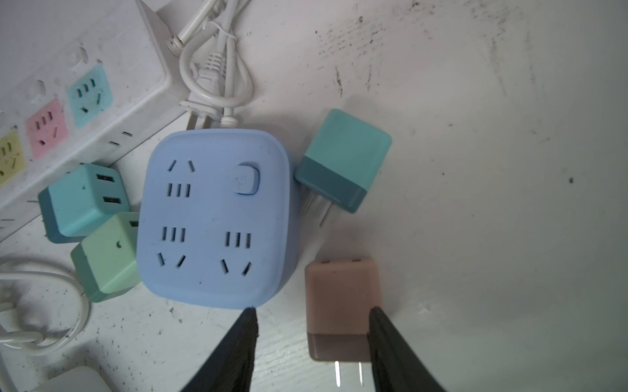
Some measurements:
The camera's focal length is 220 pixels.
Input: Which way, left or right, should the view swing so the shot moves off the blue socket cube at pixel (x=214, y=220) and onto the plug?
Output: right
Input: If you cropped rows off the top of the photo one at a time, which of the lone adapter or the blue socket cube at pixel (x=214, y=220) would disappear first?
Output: the lone adapter
